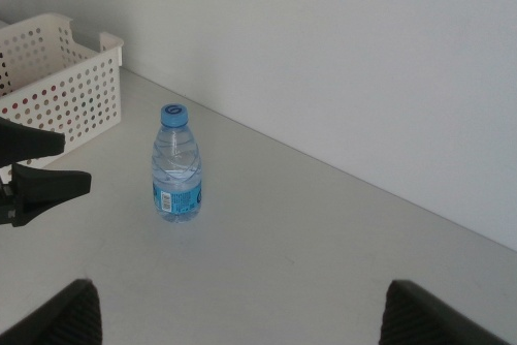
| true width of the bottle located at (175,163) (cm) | 6 |
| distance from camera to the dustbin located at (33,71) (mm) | 828 |
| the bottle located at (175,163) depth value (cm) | 57 |
